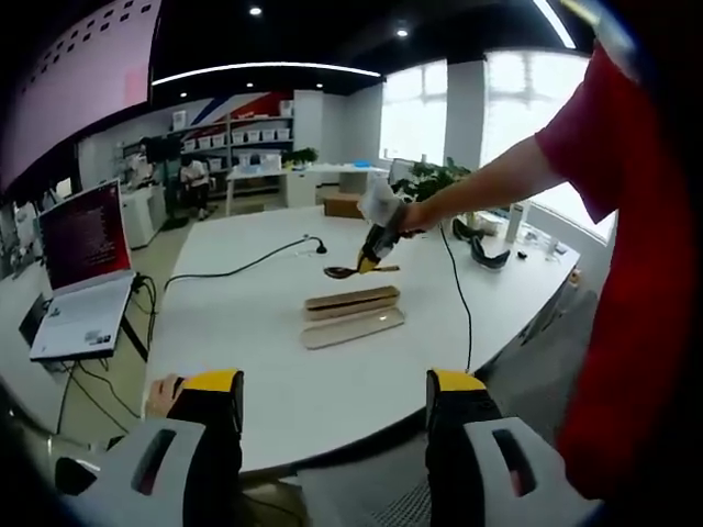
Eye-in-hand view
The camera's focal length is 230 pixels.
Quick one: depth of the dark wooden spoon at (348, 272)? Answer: 51.9 centimetres
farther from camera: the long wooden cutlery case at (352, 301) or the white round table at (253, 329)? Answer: the long wooden cutlery case
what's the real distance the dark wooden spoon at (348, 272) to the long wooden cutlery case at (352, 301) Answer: 8.0 centimetres
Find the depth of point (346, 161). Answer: 573.7 centimetres
